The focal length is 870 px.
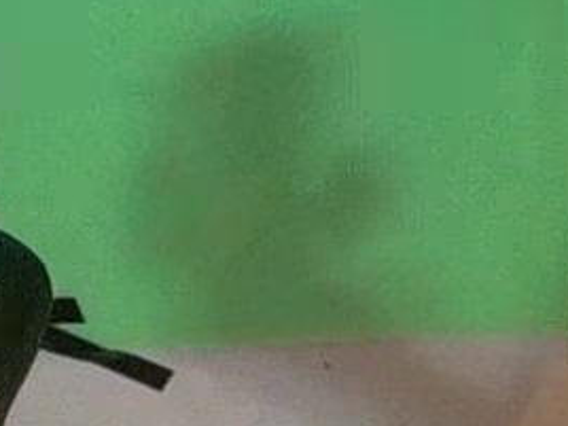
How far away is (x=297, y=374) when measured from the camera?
0.414 m

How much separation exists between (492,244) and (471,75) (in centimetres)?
8.2

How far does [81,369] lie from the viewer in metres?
0.412

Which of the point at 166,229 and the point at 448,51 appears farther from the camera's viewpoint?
the point at 166,229

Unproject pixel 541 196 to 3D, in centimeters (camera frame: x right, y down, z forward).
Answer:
(10.2, -0.6, 34.8)

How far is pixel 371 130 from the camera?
0.331 metres

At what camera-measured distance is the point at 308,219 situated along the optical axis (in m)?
0.357

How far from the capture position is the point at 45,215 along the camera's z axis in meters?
0.356

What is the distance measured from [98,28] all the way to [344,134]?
0.100 meters

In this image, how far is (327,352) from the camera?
404 mm

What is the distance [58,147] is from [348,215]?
12.0 cm

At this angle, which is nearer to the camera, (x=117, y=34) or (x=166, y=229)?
(x=117, y=34)

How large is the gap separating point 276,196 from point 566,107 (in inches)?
4.53

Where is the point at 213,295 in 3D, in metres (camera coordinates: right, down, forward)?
(-0.032, 0.037, 0.383)

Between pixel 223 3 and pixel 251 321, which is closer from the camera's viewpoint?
pixel 223 3

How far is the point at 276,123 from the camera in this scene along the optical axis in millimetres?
330

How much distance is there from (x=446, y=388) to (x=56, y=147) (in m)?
0.216

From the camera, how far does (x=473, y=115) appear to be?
0.326 metres

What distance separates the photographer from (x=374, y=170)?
13.47 inches

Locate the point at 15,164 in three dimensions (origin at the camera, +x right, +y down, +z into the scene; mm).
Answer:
(-108, -19, 341)

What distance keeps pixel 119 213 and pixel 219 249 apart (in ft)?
0.147
